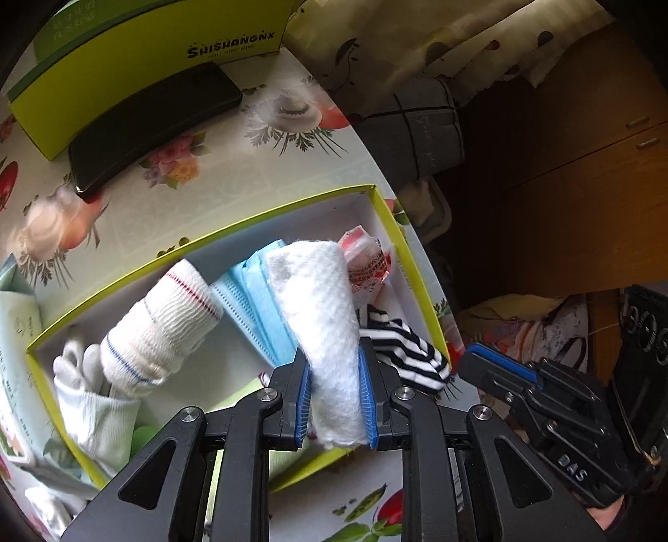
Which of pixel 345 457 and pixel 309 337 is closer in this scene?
pixel 309 337

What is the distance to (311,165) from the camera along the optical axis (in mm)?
193

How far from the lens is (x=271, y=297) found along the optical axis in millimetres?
128

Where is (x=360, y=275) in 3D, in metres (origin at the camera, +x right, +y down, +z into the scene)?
(0.017, -0.003, 0.154)

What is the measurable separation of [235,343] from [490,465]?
0.150 m

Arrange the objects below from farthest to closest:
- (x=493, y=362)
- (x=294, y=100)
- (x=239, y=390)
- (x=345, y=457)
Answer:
(x=294, y=100) > (x=345, y=457) > (x=239, y=390) > (x=493, y=362)

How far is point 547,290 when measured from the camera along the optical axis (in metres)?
0.667

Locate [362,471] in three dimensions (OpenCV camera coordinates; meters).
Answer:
(0.026, 0.165, 0.175)

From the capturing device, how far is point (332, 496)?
0.533 feet

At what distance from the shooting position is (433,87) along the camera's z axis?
431mm

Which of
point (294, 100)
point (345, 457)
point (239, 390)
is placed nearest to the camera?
point (239, 390)

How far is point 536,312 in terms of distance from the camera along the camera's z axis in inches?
27.02

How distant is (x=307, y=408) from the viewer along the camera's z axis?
0.274ft

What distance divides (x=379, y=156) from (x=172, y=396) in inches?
18.63

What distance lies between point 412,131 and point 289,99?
346 millimetres

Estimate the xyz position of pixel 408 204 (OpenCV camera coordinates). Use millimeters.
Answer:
(168, -166, 528)

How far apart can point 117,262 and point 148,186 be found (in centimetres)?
6.1

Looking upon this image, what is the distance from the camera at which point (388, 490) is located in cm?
18.0

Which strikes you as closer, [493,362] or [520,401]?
[520,401]

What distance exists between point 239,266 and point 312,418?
0.297 feet

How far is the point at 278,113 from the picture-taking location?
0.621 ft

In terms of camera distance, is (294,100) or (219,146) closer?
(219,146)

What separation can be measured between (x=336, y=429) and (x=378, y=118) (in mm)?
487
